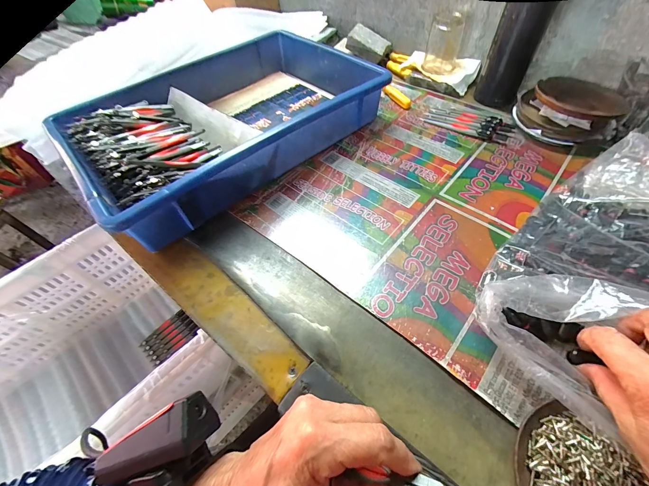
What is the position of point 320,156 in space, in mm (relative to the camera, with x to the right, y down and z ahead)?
(-5, -132, 428)

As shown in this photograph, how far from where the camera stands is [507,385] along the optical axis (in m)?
0.237

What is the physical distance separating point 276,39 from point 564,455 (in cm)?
69.0

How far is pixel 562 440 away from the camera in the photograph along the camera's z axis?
20.5 centimetres

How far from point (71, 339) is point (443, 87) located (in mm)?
894

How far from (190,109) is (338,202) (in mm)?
282

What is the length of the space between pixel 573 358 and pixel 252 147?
1.214 ft

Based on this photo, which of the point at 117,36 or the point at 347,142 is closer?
the point at 347,142

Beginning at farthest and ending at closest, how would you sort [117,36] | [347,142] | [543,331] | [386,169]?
[117,36], [347,142], [386,169], [543,331]

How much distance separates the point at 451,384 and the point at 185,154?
0.381m

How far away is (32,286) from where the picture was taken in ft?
1.592

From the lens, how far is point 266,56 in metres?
0.553

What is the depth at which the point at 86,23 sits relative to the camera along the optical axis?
37.54 inches

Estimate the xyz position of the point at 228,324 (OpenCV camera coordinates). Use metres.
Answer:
(-0.094, 0.081, 0.277)

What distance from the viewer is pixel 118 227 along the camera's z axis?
10.49 inches

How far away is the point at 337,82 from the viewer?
0.504 meters

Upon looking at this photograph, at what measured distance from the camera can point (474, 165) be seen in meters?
0.400

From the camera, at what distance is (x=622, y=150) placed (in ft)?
1.003

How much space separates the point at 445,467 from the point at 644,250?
0.885 feet

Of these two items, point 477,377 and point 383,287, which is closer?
point 477,377

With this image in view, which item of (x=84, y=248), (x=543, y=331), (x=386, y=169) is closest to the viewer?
(x=543, y=331)

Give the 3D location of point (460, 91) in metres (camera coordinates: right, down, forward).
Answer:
(0.241, -0.270, 0.499)

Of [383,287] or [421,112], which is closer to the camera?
[383,287]
